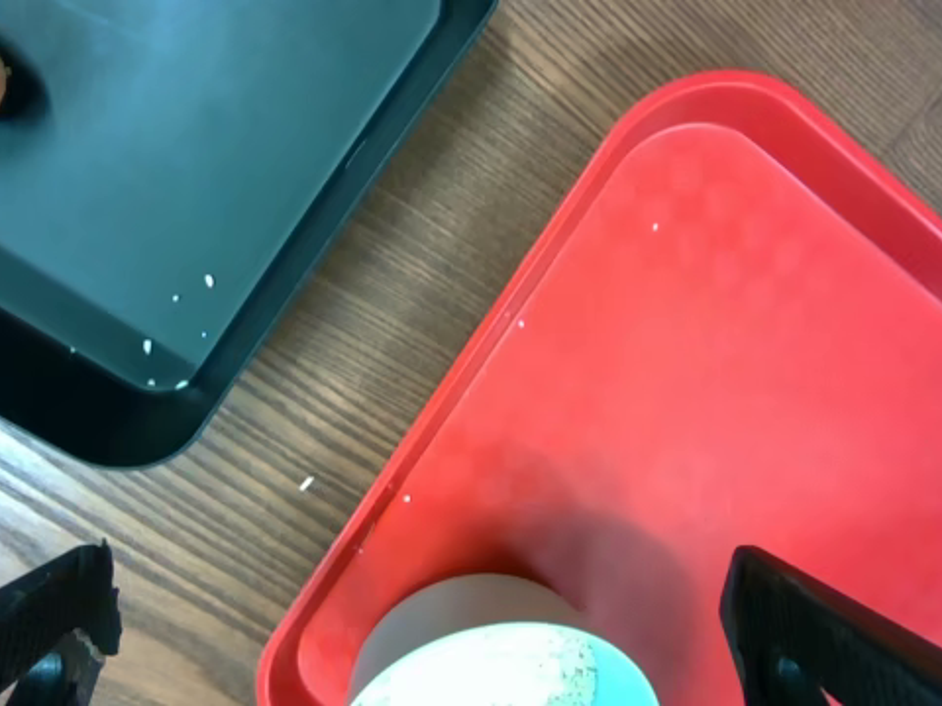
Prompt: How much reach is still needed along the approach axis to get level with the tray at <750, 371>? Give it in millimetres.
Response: 143

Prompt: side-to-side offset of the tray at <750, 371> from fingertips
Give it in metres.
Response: right: 0.125

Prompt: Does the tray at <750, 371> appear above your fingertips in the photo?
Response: yes

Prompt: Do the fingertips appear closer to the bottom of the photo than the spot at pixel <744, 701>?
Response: no

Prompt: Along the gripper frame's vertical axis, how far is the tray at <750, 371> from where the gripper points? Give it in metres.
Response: down: 0.040

